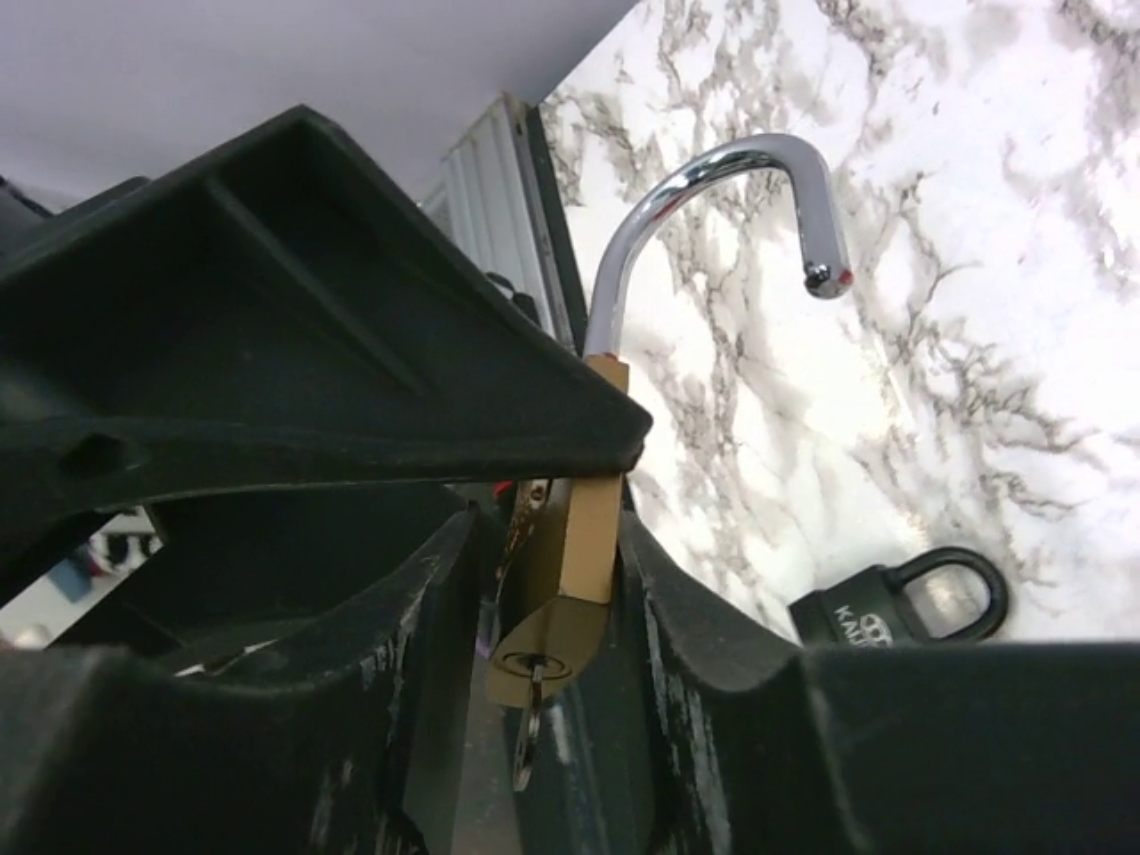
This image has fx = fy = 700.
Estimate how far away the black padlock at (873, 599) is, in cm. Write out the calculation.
Actual size ≈ 8.9 cm
Edge pixels: (792, 605), (1007, 590)
Size in the image = sqrt((1007 - 792)^2 + (605 - 590)^2) = 216 px
Distance from the camera = focal length * actual size / size in the image = 700 * 8.9 / 216 = 28.8 cm
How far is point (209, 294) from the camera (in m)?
0.11
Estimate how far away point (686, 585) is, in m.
0.10
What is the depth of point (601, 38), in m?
0.56
